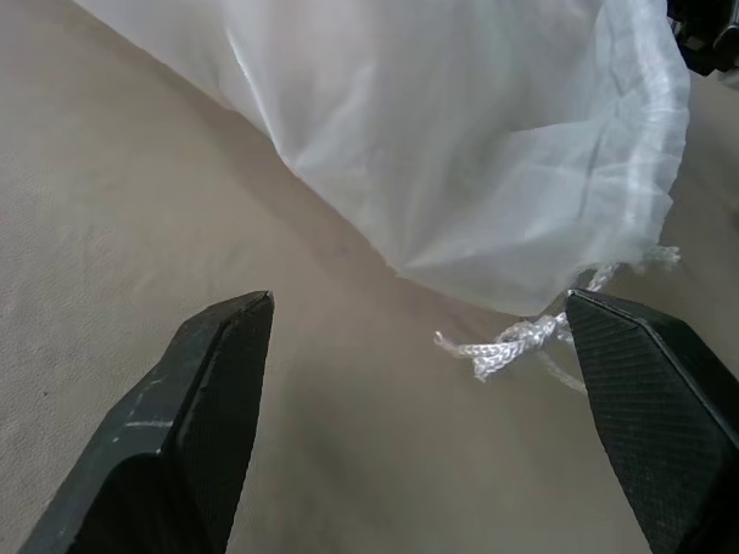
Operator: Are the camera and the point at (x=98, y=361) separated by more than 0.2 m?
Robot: No
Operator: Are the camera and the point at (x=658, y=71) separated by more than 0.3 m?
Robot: No
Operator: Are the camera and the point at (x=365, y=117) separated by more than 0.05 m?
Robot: Yes
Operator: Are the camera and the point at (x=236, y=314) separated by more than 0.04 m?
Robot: Yes
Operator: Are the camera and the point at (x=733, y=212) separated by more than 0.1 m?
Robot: Yes
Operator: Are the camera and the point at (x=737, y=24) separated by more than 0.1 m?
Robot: Yes
